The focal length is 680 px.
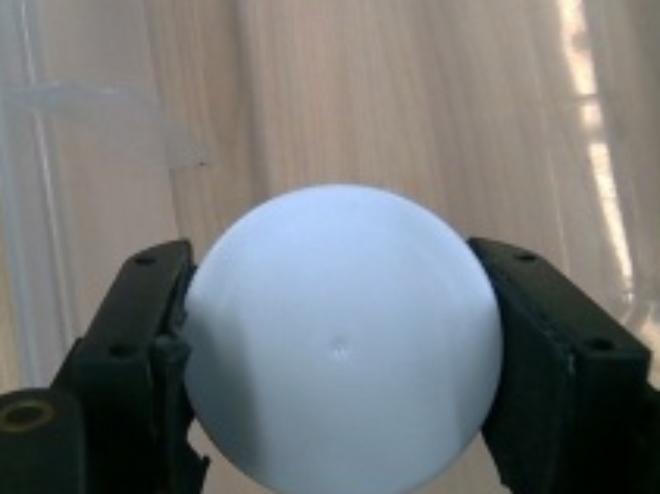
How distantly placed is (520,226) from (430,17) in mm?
70

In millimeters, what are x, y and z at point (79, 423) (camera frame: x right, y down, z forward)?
(-25, 17, 65)

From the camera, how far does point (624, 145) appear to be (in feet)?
0.695

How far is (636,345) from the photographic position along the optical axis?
0.075 meters

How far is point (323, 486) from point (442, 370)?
21mm

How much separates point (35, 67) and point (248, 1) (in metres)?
0.072

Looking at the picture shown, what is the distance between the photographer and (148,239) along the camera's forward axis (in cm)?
21.1

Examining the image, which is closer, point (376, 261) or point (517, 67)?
point (376, 261)

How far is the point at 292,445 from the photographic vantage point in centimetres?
8.4

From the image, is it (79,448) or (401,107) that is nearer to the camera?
(79,448)

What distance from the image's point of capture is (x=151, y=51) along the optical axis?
0.696ft

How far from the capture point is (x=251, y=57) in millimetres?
212

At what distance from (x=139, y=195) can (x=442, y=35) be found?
0.106 meters

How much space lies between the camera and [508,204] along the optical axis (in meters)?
0.212

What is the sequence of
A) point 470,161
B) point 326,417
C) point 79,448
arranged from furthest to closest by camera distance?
point 470,161 > point 326,417 > point 79,448

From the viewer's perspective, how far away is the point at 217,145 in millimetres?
212

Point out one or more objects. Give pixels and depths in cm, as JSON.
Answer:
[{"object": "white ball", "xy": [342, 342], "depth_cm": 8.5}]

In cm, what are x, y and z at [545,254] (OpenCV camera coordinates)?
(6.5, 0.2, 21.2)
